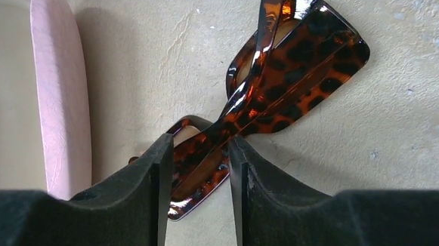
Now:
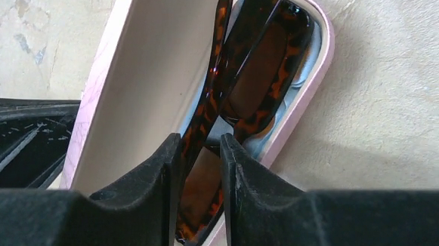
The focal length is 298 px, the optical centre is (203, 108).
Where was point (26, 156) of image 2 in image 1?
out of view
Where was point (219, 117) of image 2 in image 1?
moved
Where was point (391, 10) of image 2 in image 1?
[210, 38]
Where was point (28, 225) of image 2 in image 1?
on the gripper
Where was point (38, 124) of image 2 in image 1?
out of view
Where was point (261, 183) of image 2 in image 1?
on the gripper
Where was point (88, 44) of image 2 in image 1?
out of view
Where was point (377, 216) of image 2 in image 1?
on the gripper
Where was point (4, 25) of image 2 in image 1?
out of view
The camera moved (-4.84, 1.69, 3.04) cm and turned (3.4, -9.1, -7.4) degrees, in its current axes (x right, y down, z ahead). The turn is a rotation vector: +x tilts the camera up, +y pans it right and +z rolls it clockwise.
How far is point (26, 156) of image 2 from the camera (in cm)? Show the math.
Same point in image 1: out of view, so can't triangulate
Estimated depth ≈ 14.7 cm
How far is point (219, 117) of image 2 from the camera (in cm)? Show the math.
Same point in image 1: it moved, so can't triangulate
Estimated depth ≈ 14.7 cm
